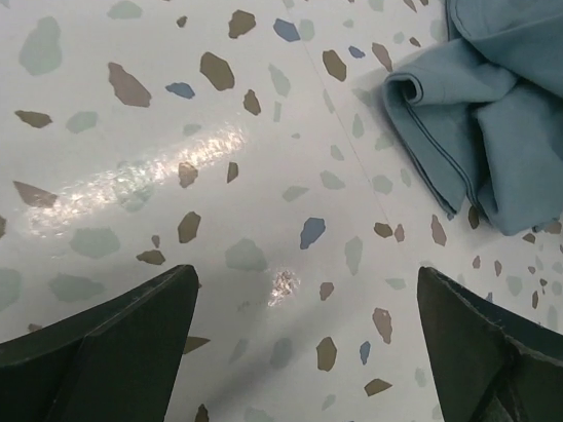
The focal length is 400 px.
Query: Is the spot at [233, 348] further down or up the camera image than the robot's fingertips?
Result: down
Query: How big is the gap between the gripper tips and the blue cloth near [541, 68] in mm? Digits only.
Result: 205
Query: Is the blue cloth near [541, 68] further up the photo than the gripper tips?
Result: yes
